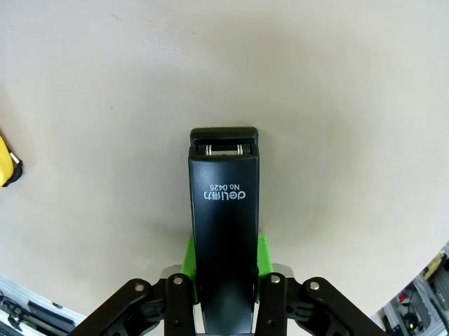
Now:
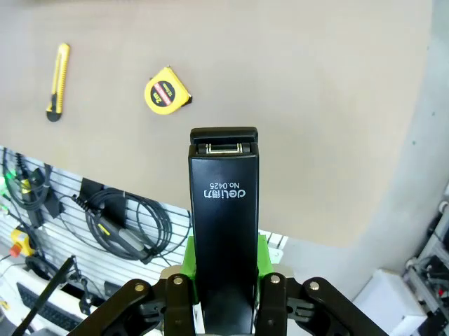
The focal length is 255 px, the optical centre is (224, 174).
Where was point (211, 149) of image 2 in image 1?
moved
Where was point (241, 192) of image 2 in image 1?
moved
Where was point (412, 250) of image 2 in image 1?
hidden
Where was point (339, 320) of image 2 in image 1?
on the gripper
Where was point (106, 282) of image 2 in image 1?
[30, 302]
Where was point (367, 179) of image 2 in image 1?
[363, 304]
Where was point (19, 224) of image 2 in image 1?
out of view
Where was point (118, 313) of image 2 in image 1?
on the gripper
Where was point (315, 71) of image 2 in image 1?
[330, 125]
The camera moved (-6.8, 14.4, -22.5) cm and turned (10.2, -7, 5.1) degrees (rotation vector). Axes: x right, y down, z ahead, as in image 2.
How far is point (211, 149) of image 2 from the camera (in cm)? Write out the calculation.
Same point in image 1: it moved, so can't triangulate
Estimated depth ~ 9.8 cm
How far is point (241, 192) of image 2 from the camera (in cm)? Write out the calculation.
Same point in image 1: it moved, so can't triangulate
Estimated depth ~ 9.3 cm
